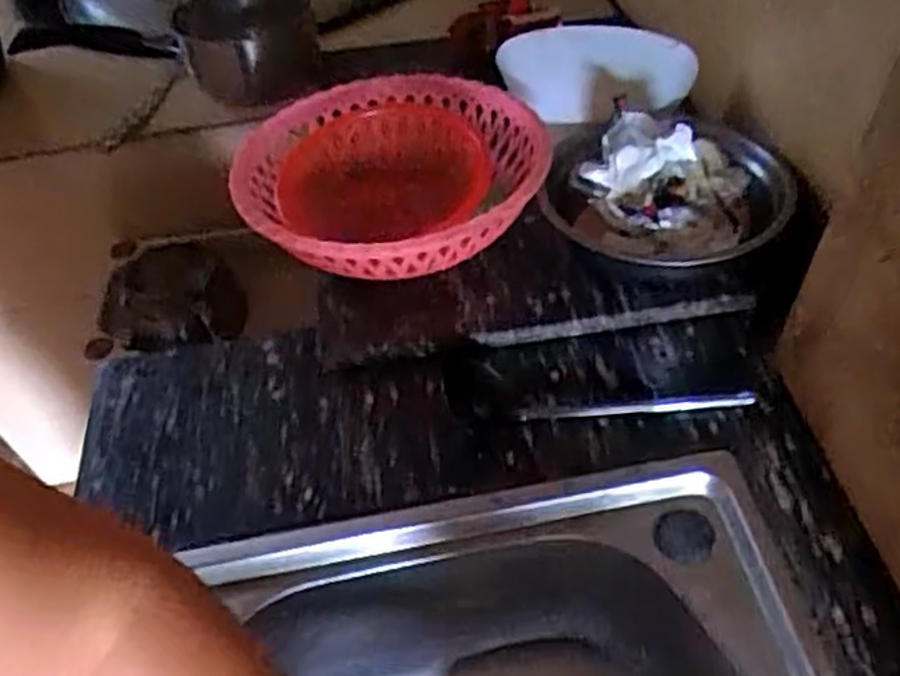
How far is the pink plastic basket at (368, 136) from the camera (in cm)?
75.3
